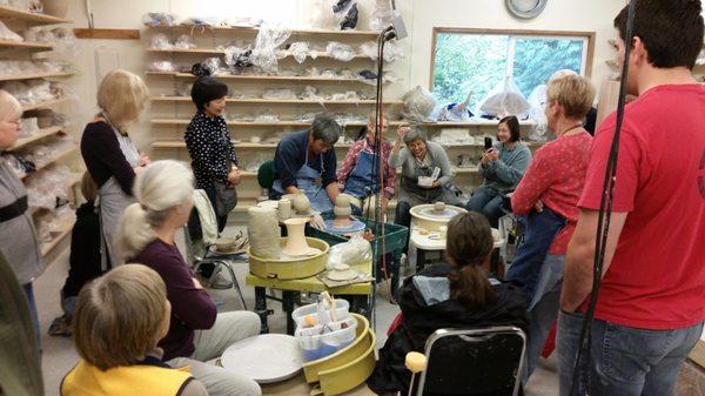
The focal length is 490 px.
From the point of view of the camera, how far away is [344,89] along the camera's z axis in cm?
524

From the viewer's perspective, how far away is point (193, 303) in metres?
1.61

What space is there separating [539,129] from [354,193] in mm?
2632

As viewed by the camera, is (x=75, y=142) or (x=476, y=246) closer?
(x=476, y=246)

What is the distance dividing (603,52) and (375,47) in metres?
2.62

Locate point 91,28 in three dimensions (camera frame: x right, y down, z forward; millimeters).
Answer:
(-2566, -1660, 4832)

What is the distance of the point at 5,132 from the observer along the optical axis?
1953 mm

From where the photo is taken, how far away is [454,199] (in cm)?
407

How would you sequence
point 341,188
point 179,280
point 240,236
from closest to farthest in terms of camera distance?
point 179,280, point 240,236, point 341,188

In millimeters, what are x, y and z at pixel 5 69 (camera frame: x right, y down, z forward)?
(-2486, -917, 3525)

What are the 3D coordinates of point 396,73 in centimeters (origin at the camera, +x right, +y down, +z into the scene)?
(47, -134, 529)

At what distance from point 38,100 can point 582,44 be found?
215 inches

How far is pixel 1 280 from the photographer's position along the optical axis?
0.75 metres

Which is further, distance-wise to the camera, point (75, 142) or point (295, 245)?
point (75, 142)

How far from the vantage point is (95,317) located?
1122mm

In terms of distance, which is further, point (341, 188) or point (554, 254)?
point (341, 188)

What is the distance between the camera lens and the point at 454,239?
1807mm

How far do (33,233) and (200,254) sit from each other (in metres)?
1.00

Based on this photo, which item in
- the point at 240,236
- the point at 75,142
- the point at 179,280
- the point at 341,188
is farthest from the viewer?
the point at 75,142

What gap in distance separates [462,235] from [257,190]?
3885 millimetres

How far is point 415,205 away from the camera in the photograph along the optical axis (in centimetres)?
403

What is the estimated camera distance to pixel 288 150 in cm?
335

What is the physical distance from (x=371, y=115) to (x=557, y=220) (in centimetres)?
342
